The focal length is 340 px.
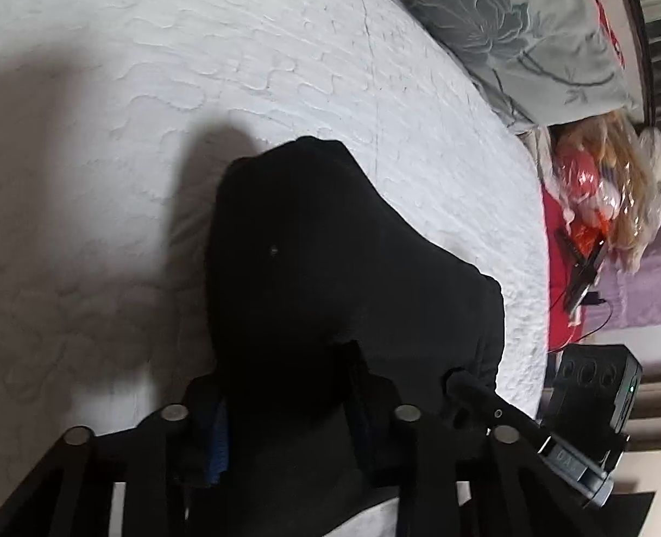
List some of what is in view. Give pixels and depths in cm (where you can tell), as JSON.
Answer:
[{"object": "white quilted bed", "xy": [88, 97], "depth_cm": 8.9}, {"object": "grey floral pillow", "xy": [496, 4]}, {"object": "black pants", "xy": [322, 261]}]

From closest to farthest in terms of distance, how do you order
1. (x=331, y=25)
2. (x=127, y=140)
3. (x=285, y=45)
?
(x=127, y=140) → (x=285, y=45) → (x=331, y=25)

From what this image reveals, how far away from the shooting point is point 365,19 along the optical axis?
0.730 feet

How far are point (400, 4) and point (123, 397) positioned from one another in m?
0.442

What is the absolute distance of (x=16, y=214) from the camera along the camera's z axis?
0.071 metres

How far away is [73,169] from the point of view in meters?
0.086

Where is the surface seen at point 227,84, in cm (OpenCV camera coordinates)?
(-4.5, -8.4, 13.1)

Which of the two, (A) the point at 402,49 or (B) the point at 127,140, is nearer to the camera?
(B) the point at 127,140

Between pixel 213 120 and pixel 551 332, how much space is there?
819mm

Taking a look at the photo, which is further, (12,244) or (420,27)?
(420,27)

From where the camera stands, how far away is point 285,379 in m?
0.110

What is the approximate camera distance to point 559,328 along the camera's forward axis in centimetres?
69.2

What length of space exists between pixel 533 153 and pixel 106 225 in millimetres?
910

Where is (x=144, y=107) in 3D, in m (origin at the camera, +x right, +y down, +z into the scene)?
(-0.071, -0.063, 0.105)

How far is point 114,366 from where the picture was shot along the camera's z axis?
91 millimetres

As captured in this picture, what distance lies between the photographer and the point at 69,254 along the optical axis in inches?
3.31

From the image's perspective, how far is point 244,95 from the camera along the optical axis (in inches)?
5.35

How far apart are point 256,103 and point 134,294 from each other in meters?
0.101
